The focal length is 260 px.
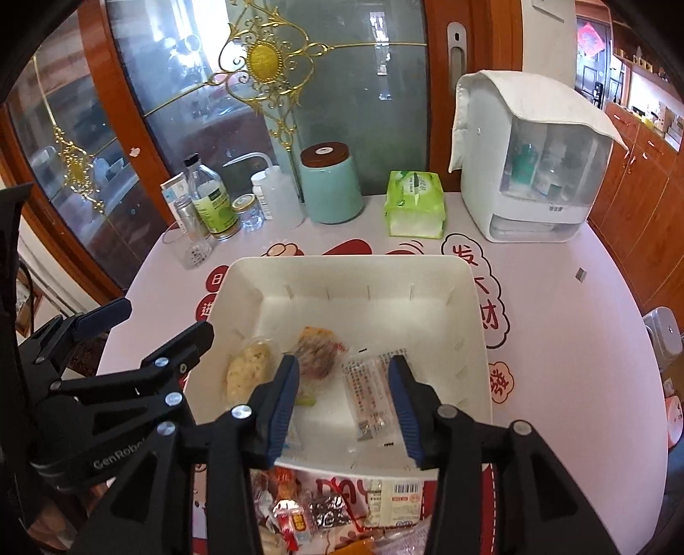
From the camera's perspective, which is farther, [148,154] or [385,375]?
[148,154]

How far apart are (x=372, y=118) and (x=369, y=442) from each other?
1.773 ft

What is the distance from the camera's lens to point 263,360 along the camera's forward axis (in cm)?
31.8

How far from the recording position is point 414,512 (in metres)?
0.199

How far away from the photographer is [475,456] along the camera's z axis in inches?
2.14

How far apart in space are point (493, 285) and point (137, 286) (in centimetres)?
74.5

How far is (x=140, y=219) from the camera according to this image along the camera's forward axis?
3.860 feet

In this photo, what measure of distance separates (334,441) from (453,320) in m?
0.217

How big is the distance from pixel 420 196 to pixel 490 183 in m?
0.120

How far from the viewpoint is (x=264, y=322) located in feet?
1.249

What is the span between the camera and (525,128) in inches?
9.70

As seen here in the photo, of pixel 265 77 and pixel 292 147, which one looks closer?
pixel 265 77

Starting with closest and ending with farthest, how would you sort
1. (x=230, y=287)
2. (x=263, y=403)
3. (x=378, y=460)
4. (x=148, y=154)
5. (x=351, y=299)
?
(x=263, y=403)
(x=378, y=460)
(x=230, y=287)
(x=351, y=299)
(x=148, y=154)

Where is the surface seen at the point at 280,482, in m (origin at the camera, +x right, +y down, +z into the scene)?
(-0.067, 0.204, 0.223)

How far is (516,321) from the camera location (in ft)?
1.058

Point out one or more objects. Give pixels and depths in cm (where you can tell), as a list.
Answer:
- white bin [355, 264]: 32.4 cm
- pale cracker pack [248, 372]: 30.3 cm
- clear printed packet [370, 393]

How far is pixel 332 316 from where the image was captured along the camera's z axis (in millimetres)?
371

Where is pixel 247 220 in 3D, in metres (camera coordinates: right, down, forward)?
(-0.200, -0.153, 0.508)
